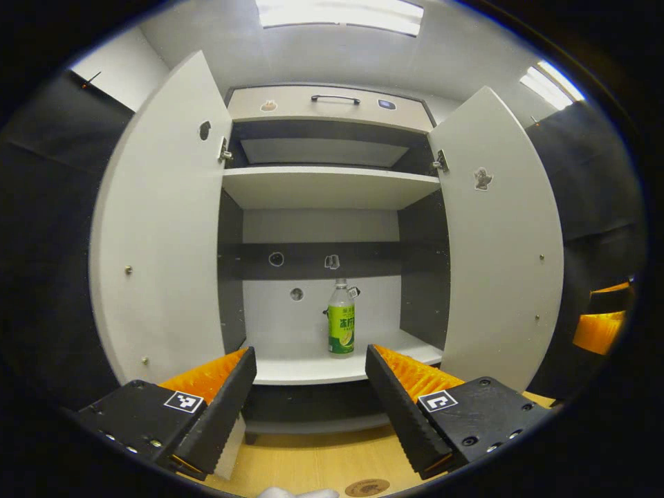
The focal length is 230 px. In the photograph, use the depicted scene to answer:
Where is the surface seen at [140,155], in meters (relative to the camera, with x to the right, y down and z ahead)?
(-0.167, -0.097, 0.125)

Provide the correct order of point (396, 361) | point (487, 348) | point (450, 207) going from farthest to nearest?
point (450, 207) → point (487, 348) → point (396, 361)

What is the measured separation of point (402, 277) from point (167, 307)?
64.5cm

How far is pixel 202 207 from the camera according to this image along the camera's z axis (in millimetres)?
287

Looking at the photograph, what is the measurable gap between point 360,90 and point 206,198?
48.3cm

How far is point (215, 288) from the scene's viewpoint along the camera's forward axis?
33.1 centimetres

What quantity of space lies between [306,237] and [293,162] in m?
0.28

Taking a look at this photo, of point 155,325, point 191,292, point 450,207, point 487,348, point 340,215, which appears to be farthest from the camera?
point 340,215

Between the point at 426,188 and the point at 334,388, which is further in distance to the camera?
the point at 334,388

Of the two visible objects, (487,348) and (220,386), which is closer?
(220,386)

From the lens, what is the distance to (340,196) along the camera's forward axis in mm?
560

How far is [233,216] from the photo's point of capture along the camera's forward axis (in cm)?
51.5

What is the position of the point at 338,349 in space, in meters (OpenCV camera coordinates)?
(0.018, 0.263, 0.469)

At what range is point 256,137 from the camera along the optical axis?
0.47m

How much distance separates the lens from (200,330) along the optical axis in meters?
0.25

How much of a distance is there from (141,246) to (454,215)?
1.695 feet

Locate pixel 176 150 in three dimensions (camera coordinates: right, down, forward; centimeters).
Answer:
(-17.7, -13.2, 18.8)

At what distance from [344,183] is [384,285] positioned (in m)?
0.39

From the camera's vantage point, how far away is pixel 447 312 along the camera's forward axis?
1.448 ft

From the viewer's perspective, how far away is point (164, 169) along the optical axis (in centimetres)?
17.3

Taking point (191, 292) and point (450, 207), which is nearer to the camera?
point (191, 292)

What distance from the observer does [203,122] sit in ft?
0.79

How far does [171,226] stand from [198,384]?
7.65 inches
